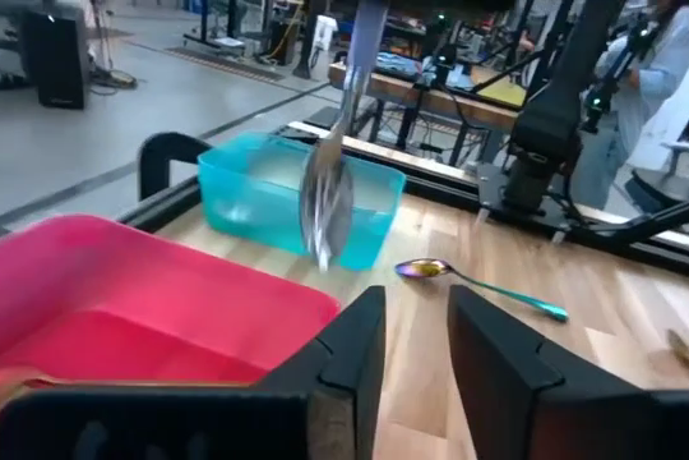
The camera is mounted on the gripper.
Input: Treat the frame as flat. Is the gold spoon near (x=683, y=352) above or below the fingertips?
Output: In the frame, the gold spoon near (x=683, y=352) is below the fingertips.
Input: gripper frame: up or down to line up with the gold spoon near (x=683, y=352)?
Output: In the gripper's frame, pointing straight at the gold spoon near (x=683, y=352) requires the gripper to move down.
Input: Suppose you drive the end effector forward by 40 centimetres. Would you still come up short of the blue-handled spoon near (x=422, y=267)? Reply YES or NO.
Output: NO
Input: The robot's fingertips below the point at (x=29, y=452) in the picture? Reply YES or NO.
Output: NO.
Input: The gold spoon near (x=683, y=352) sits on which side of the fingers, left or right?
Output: From what I can see, right.
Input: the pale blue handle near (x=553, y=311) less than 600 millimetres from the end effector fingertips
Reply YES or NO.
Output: YES
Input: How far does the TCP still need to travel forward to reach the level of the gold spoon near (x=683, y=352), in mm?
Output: The gold spoon near (x=683, y=352) is 237 millimetres ahead.
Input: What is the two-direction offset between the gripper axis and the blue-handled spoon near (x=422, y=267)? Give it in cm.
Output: Shift 2.7 centimetres to the right and 11.4 centimetres down.
